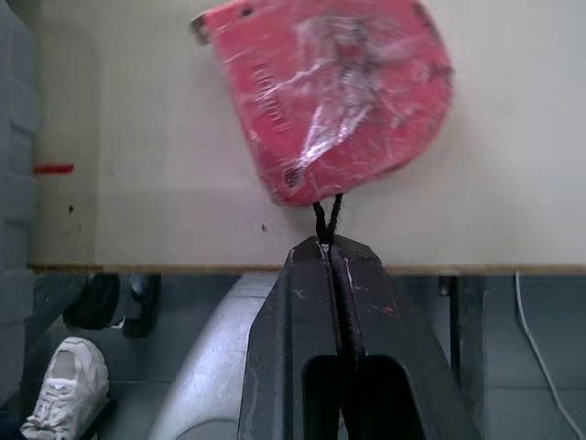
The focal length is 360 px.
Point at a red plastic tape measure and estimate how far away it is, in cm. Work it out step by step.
Pixel: (339, 92)
Opposite edges: (238, 118), (436, 30)
Size in the image = √((436 - 238)² + (118 - 30)²) = 217 px
Physical size ≈ 5.7 cm
Distance from the camera = focal length · physical size / size in the image = 360 · 5.7 / 217 = 9.5 cm
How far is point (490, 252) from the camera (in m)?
0.104
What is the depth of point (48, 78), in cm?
10.2
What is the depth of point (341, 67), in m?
0.093
